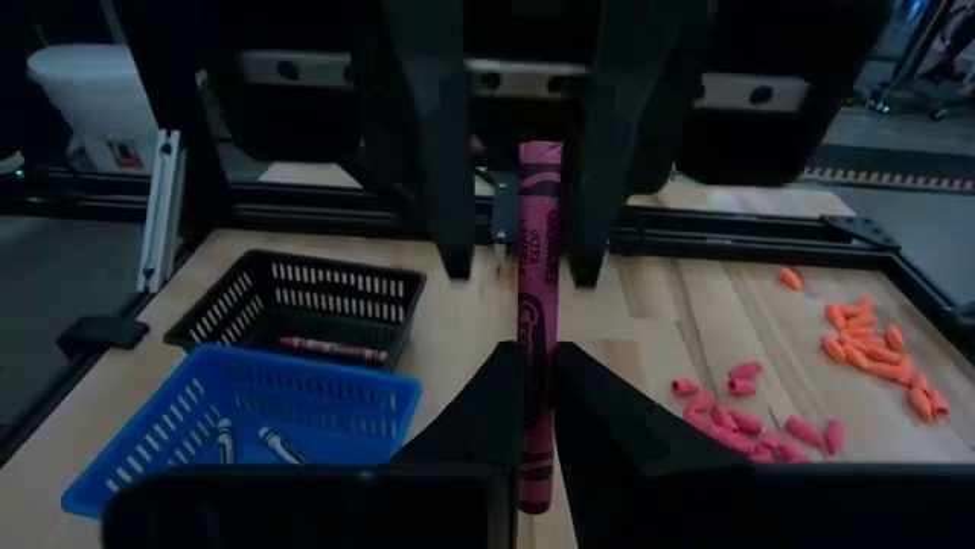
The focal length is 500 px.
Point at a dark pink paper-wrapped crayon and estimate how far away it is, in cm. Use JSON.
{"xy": [532, 330], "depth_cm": 10.0}
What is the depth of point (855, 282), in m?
0.51
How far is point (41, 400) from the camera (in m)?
0.35
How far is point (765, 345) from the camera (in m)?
0.43
